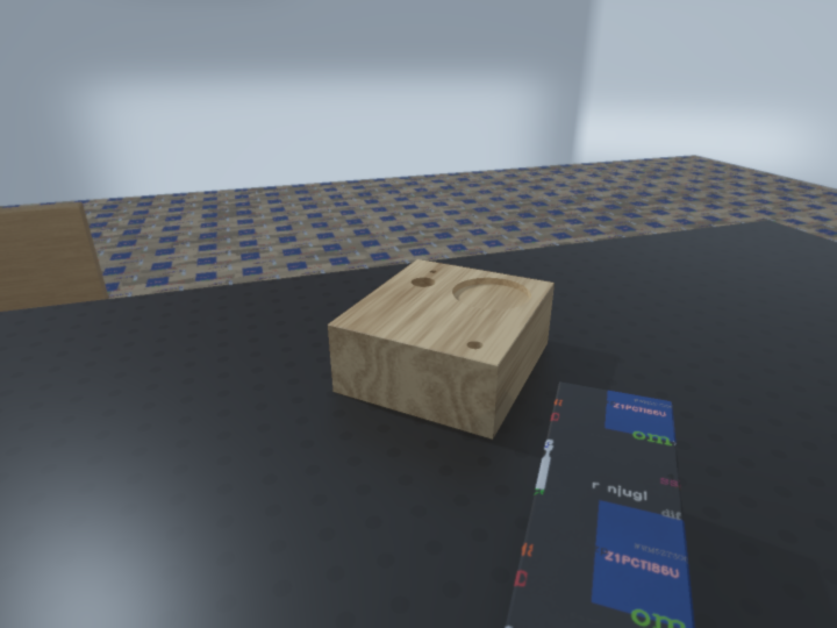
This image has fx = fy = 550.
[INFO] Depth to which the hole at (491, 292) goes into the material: 0.2 inches
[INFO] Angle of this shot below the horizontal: 26°
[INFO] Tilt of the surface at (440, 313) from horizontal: 0°
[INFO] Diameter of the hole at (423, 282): 0.6 inches
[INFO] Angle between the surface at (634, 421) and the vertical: 90°
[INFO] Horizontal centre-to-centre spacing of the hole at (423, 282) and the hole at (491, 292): 1.8 inches
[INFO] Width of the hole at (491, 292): 1.9 inches
